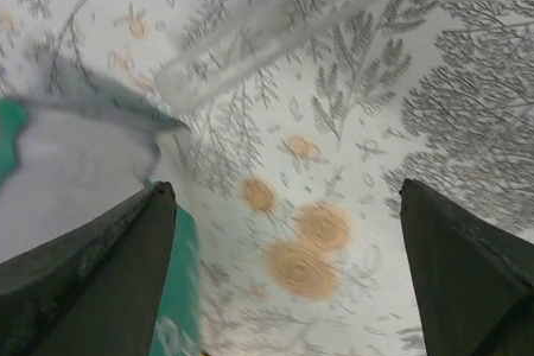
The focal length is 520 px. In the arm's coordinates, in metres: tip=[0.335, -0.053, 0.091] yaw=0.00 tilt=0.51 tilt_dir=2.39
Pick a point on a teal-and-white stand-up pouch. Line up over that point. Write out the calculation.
Teal-and-white stand-up pouch: pixel (72, 157)
Going straight down, the gripper lands at: (365, 76)
Error right in the image ≈ -0.120 m
Error up in the image ≈ -0.037 m
Image right, in the arm's axes = (cos(yaw), sin(yaw)) = (cos(0.00), sin(0.00)) = (1.000, 0.000)
Image up, in the arm's axes = (-sin(yaw), cos(yaw)) = (0.000, 1.000)
Move = error right × image right + error up × image up = -0.120 × (1.000, 0.000) + (-0.037) × (0.000, 1.000) = (-0.120, -0.037) m
Goal = tip + move = (0.335, -0.053) + (-0.120, -0.037) = (0.215, -0.090) m
Distance to move = √((-0.120)² + (-0.037)²) = 0.126 m
Lined up before the move (within 0.02 m)? 0.126 ≥ 0.02, so no
